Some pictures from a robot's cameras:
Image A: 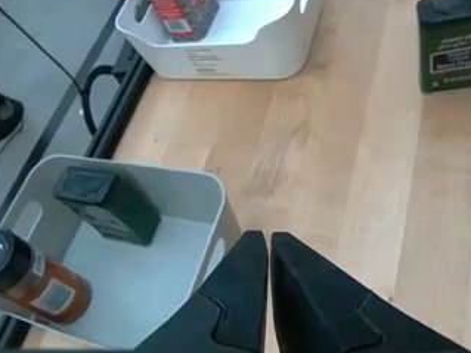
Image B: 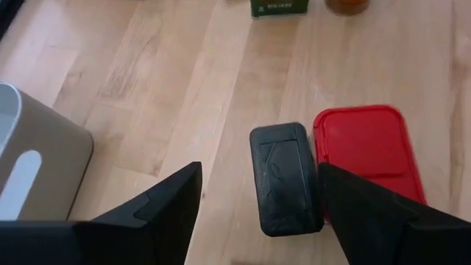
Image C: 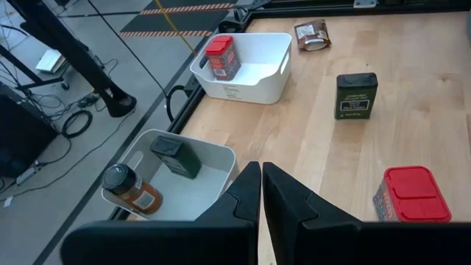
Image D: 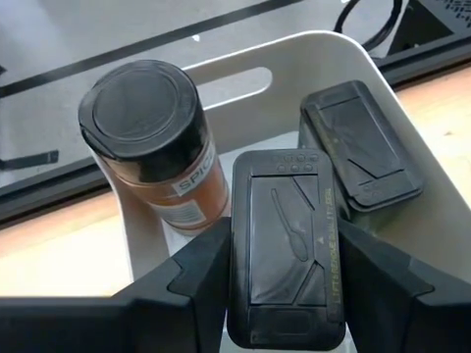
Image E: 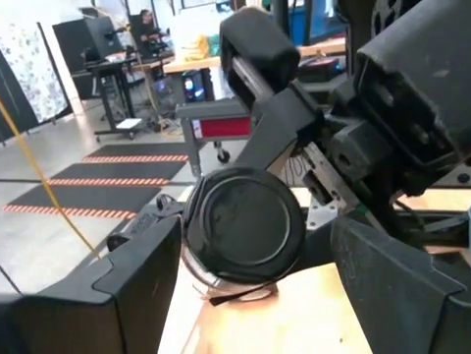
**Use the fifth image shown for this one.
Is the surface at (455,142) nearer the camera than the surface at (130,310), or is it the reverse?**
The surface at (130,310)

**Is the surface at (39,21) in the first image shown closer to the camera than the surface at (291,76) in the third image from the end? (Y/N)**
N

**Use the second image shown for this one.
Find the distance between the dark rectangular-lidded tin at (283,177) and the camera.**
12.1cm

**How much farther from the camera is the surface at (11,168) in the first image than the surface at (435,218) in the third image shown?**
160.4cm

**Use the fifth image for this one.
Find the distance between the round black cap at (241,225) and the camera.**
10.5cm

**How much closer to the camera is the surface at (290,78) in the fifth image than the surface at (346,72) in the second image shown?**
6.2cm

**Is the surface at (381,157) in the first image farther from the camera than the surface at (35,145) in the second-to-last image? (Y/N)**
N

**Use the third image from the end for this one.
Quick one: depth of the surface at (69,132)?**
203.0cm

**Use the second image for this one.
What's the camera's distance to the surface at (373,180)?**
11.7cm

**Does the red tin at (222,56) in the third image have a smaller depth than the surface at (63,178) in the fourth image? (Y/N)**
N

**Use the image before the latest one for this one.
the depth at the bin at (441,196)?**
12.2cm

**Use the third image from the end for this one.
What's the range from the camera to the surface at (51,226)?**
149.5cm

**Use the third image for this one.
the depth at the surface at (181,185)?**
43.0cm

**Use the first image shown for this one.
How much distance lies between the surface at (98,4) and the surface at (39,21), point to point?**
35.0cm

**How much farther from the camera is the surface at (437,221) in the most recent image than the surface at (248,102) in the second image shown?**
29.9cm

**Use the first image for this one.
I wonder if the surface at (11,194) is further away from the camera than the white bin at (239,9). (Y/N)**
Y

